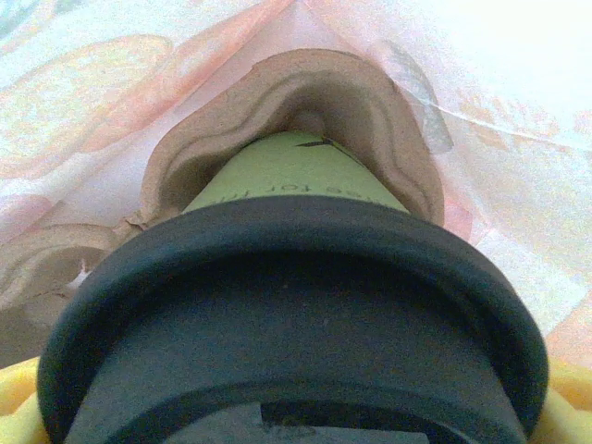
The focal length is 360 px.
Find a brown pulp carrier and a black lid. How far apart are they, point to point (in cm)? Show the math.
Brown pulp carrier: pixel (306, 88), depth: about 13.1 cm
Black lid: pixel (297, 304), depth: about 5.0 cm
Gap across the image: about 5.9 cm
Depth gap = 13.1 - 5.0 = 8.1 cm
Distance = sqrt(gap across the image^2 + depth gap^2) = sqrt(5.9^2 + 8.1^2) = 10.0 cm
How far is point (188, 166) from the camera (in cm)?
13.7
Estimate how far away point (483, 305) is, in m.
0.06
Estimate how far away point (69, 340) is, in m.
0.06
